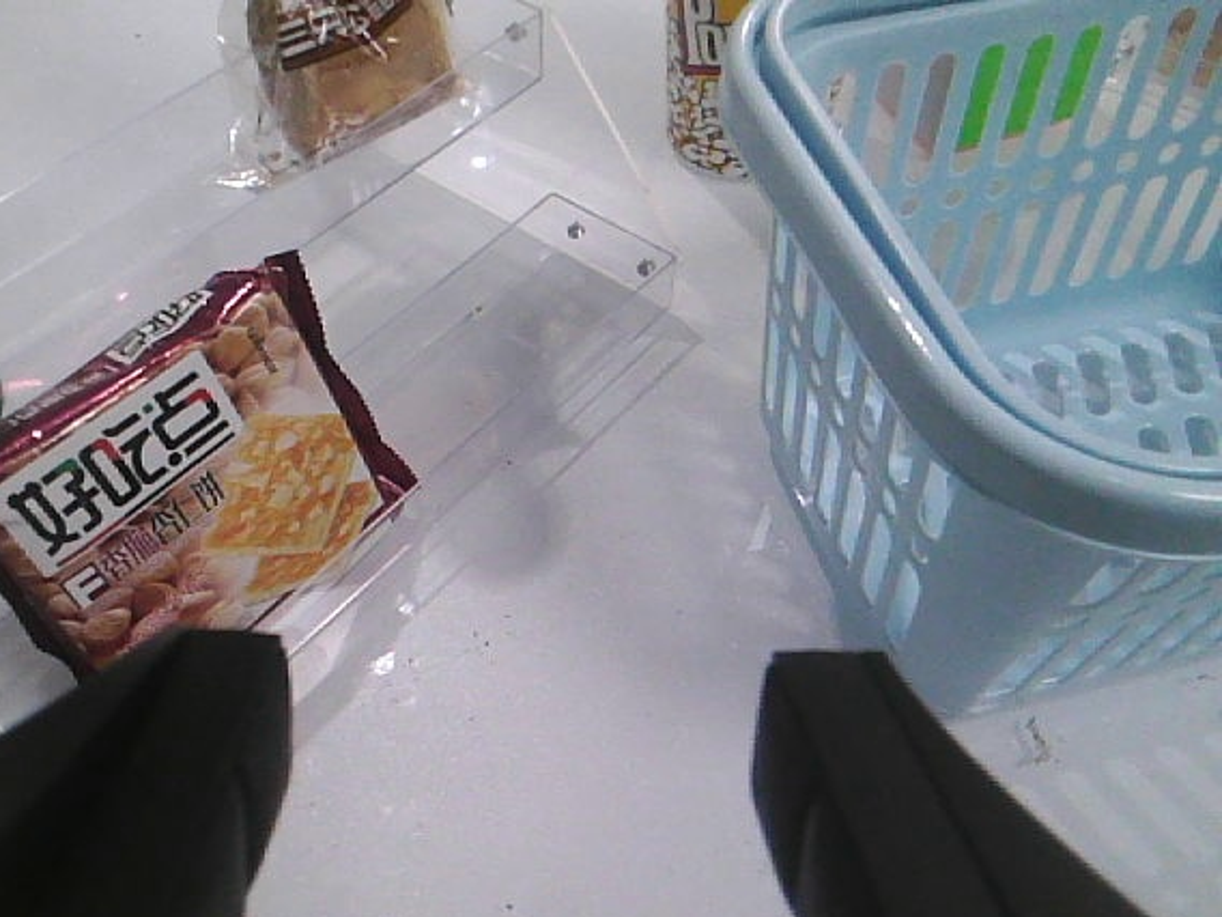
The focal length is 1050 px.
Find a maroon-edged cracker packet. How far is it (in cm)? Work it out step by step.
Pixel: (201, 474)
Endpoints: (8, 602), (345, 377)
Size in the image = √((345 - 8)² + (602 - 377)²) = 405 px
Physical size ≈ 13.6 cm
Distance = focal length × physical size / size in the image = 1050 × 13.6 / 405 = 35.3 cm
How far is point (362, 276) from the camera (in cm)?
54.4
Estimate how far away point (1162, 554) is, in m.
0.230
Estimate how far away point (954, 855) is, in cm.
8.0
